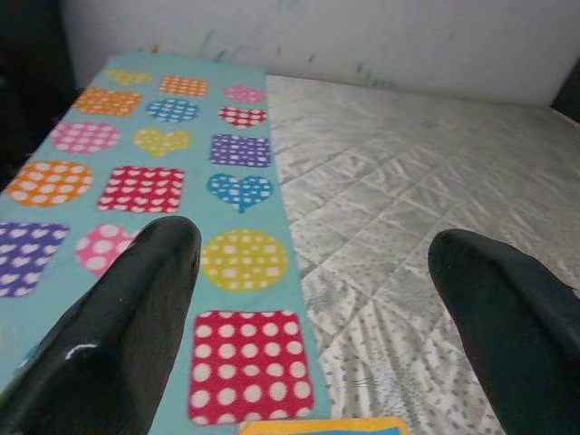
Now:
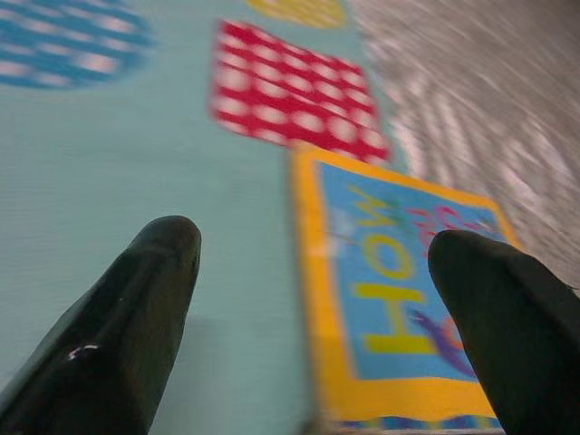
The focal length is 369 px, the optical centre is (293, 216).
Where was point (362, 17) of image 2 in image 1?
[305, 248]
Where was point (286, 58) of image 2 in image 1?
[241, 329]
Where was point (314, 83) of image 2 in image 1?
[260, 347]
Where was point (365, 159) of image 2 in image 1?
[294, 414]
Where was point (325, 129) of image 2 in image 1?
[265, 395]
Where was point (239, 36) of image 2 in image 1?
[209, 324]
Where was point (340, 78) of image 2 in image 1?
[280, 332]
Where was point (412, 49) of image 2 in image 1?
[346, 264]
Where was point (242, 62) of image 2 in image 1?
[209, 350]
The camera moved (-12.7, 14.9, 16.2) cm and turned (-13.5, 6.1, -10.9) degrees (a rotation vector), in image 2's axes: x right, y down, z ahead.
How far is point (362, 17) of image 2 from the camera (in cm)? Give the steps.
Same point in image 1: (305, 248)
Lens distortion: small
Without the rotation = (305, 248) rotated by (13.5, -6.1, 10.9) degrees = (268, 159)
Shift in y = 159 - 17 = 142 px
Pixels from centre = 159 - 216 = -57 px
Depth = (focal length × move down - pixels from centre × move ahead) / shift = (369 × 14.9 - (-57) × 16.2) / 142 = (5498.1 - (-923.4)) / 142 = 6421.5 / 142 = 45.2 cm
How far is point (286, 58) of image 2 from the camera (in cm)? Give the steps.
Same point in image 1: (241, 329)
Lens distortion: small
Without the rotation = (241, 329) rotated by (13.5, -6.1, 10.9) degrees = (191, 225)
Shift in y = 225 - 58 = 167 px
Pixels from centre = 225 - 216 = 9 px
Depth = (focal length × move down - pixels from centre × move ahead) / shift = (369 × 14.9 - 9 × 16.2) / 167 = (5498.1 - 145.8) / 167 = 5352.3 / 167 = 32.0 cm
